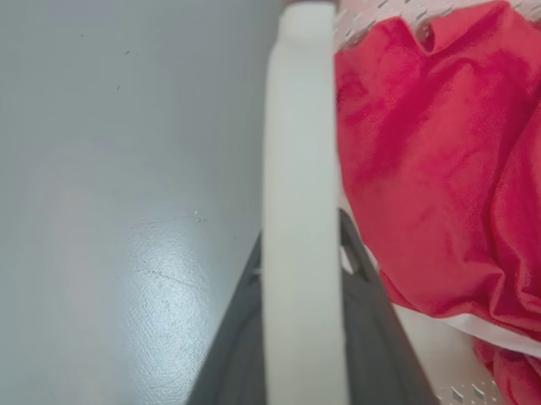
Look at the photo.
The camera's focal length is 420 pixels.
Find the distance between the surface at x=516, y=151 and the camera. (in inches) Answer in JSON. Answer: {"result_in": 6.0}
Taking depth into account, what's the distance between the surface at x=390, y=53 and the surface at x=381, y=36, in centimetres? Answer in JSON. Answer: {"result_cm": 0.7}
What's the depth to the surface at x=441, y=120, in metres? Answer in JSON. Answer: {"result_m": 0.155}
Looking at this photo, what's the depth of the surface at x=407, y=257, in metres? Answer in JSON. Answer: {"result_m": 0.156}
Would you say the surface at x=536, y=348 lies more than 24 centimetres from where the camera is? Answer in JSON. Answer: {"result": false}
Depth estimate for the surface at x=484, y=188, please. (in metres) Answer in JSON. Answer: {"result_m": 0.160}
